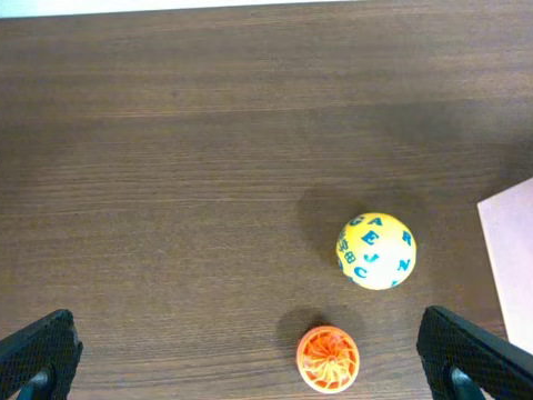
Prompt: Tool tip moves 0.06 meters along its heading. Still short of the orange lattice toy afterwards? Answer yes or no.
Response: Yes

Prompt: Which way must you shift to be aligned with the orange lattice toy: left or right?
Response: right

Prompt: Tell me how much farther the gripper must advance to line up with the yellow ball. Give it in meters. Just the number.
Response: 0.173

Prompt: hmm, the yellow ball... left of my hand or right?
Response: right

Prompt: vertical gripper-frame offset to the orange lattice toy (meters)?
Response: 0.173 down

